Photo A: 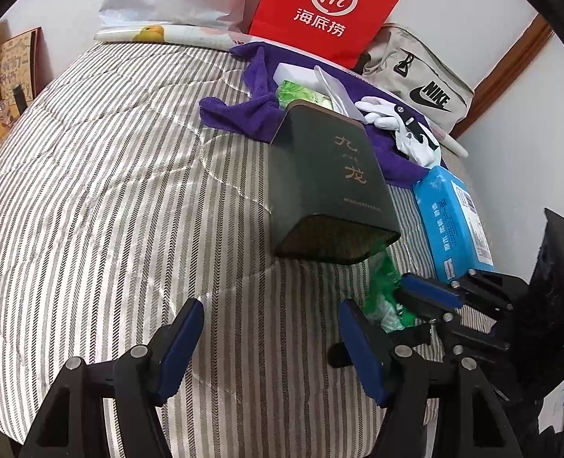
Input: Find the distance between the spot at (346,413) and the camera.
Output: 5.7 inches
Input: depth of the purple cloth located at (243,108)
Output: 7.8 inches
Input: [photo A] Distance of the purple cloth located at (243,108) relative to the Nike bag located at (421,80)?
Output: 18.2 inches
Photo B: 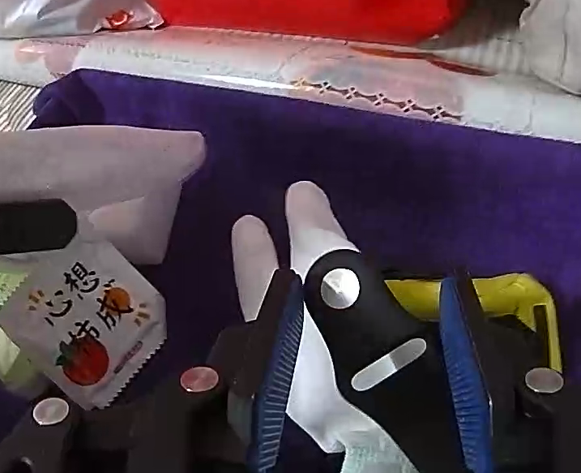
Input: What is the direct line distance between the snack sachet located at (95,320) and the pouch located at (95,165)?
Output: 2.6 inches
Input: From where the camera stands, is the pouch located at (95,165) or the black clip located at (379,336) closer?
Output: the black clip
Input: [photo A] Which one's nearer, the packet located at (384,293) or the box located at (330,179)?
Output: the box
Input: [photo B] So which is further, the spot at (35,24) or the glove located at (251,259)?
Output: the spot at (35,24)
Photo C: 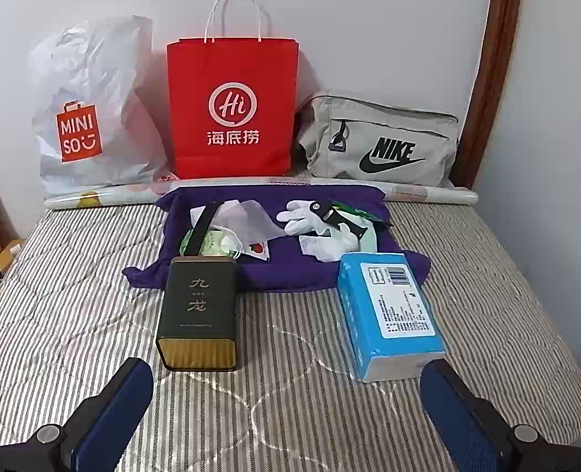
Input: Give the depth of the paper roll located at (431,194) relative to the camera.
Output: 26.4 inches
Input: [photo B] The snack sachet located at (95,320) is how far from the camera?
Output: 7.9 inches
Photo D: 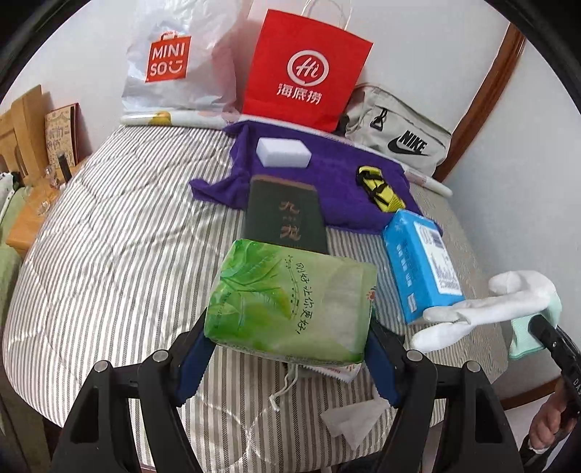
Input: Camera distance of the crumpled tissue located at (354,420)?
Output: 6.5 inches
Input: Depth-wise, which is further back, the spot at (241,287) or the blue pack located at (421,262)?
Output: the blue pack located at (421,262)
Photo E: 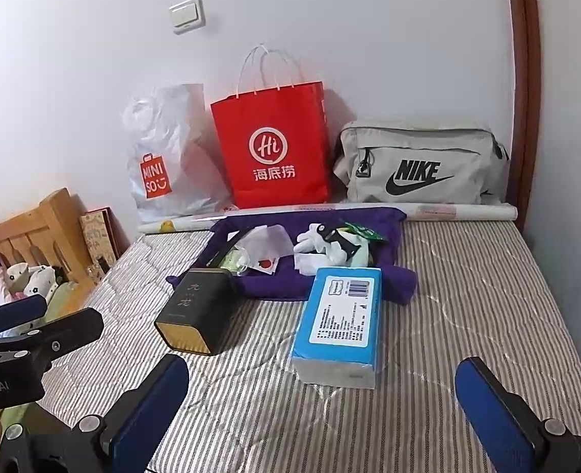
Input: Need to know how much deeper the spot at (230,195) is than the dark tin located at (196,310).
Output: 14.9 inches
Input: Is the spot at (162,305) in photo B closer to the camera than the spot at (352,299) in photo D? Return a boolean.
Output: false
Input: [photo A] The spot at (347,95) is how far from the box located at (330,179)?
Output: 9.8 inches
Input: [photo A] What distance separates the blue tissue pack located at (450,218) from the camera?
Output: 9.6 inches
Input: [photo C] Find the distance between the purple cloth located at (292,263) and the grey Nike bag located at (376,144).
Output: 13.3 inches
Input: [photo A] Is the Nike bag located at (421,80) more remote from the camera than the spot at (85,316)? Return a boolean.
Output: true
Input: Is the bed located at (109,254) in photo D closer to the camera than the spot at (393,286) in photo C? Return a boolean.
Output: true
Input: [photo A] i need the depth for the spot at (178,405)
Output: 4.3 inches
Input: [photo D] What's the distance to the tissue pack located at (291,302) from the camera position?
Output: 3.6 inches
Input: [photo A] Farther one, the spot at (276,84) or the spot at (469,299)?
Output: the spot at (276,84)
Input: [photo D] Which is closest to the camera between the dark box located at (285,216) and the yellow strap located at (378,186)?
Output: the dark box
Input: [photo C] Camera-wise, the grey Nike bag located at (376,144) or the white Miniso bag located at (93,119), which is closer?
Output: the white Miniso bag
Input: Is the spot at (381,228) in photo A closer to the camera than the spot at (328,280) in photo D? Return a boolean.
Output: false
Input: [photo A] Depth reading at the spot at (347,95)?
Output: 12.6 inches
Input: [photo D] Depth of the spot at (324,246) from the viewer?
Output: 8.0 inches
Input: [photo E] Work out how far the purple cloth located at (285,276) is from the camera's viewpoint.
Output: 18.7 inches
